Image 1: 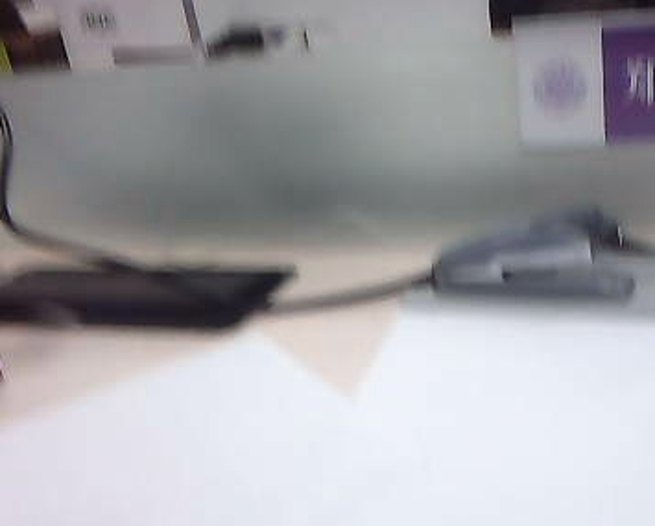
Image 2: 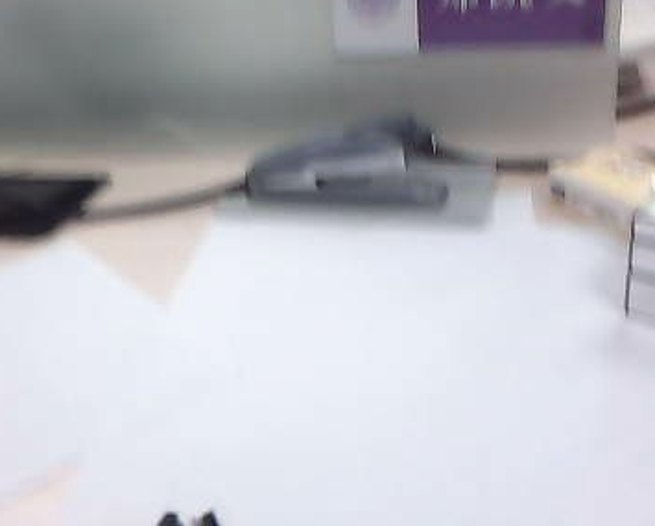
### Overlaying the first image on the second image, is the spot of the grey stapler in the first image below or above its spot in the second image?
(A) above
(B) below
B

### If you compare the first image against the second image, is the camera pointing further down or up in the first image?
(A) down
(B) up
B

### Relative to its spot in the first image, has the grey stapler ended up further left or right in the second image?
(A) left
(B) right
A

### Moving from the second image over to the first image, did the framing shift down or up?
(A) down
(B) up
B

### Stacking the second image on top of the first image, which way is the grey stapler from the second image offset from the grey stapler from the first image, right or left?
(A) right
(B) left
B

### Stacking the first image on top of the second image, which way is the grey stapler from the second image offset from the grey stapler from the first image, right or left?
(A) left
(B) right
A

